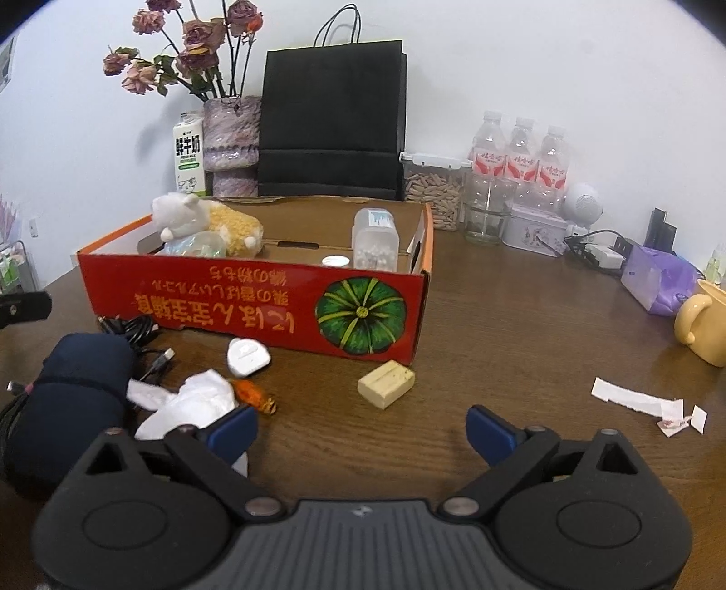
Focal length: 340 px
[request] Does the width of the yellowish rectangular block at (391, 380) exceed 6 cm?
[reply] No.
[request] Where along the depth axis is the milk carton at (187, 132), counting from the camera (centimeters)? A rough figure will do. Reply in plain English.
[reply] From the viewpoint of this photo, the milk carton at (187, 132) is 55 cm away.
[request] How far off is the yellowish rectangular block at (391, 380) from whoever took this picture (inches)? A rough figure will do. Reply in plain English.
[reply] Relative to the camera, the yellowish rectangular block at (391, 380) sits at a depth of 8 in.
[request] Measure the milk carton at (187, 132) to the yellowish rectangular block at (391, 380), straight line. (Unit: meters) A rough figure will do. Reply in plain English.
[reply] The Euclidean distance from the milk carton at (187, 132) to the yellowish rectangular block at (391, 380) measures 0.68 m.
